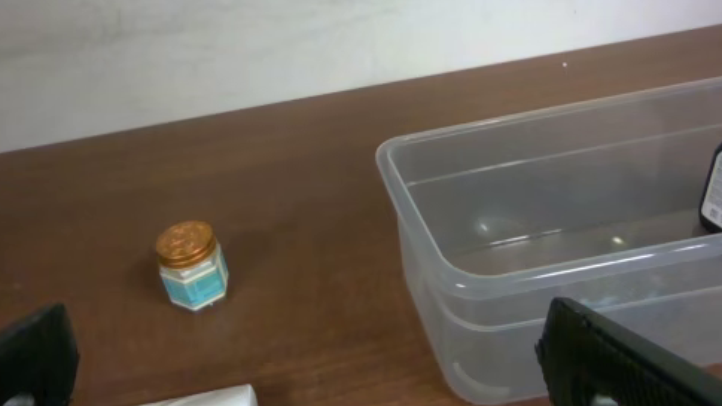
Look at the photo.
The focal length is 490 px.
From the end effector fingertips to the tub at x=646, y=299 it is 186 millimeters.
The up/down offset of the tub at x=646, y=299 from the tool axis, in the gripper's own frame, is 75 millimeters down.
